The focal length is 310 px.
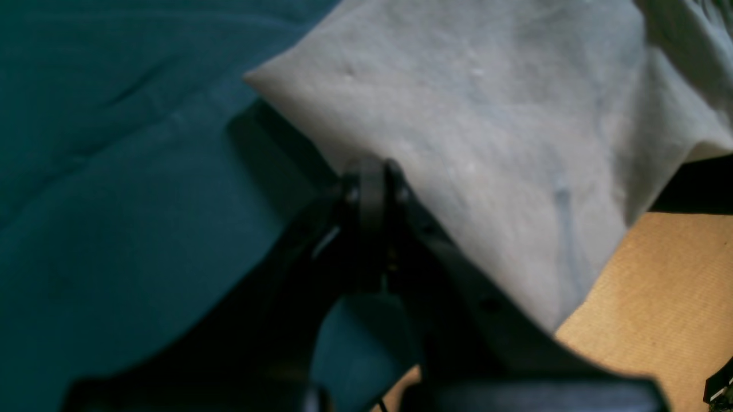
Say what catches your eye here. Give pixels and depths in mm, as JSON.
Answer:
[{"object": "brown floor", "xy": [659, 286], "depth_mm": 1065}]

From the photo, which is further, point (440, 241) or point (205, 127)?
point (205, 127)

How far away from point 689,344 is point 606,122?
1493 millimetres

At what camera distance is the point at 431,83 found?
0.142 metres

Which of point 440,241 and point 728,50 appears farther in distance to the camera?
point 728,50

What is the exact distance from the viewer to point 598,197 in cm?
15.6

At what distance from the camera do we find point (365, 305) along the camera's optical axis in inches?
5.79

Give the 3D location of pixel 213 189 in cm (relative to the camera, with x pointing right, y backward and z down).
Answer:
(-6.9, -13.5, -0.9)

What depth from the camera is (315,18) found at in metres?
0.136

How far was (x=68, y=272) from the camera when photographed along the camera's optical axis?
0.130 m

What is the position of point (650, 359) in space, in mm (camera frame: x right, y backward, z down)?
(980, -1077, 528)

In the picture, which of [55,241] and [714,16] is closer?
[55,241]

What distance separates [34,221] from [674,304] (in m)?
1.571

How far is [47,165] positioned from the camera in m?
0.126

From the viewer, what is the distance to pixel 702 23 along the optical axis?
15.1 cm

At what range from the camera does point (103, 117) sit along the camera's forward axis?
128 mm

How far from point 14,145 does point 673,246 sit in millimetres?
1521

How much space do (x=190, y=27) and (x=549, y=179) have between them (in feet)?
0.573
